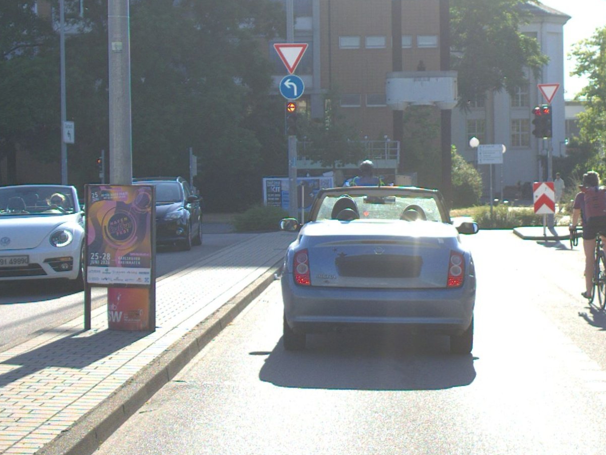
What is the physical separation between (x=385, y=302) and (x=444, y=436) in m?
3.80

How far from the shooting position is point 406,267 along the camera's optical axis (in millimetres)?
13996

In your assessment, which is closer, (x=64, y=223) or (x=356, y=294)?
(x=356, y=294)

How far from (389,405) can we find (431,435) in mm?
1082

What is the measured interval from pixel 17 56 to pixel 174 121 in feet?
25.9

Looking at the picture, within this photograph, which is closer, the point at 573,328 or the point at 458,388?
the point at 458,388

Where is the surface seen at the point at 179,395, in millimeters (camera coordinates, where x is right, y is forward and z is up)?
(-838, 11675, -1126)

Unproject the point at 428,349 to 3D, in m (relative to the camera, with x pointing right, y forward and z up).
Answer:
(1.09, 14.99, -1.05)

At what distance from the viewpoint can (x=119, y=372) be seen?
11.9 m

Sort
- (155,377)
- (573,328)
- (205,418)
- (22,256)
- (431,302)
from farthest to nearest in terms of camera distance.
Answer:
(22,256), (573,328), (431,302), (155,377), (205,418)

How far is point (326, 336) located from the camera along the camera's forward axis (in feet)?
46.4

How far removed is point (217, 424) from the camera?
1032 cm

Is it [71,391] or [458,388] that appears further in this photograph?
[458,388]

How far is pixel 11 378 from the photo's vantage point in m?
11.5

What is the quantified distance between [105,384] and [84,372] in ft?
2.21

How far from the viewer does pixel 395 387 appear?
40.4 ft

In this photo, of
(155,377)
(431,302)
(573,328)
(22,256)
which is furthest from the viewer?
(22,256)

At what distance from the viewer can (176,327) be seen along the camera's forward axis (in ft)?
50.0

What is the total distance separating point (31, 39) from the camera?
257 ft

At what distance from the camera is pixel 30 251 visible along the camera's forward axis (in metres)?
22.2

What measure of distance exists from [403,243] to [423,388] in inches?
80.5

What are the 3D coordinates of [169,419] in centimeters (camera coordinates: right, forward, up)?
(-82, 1057, -117)

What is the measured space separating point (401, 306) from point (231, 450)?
445 cm
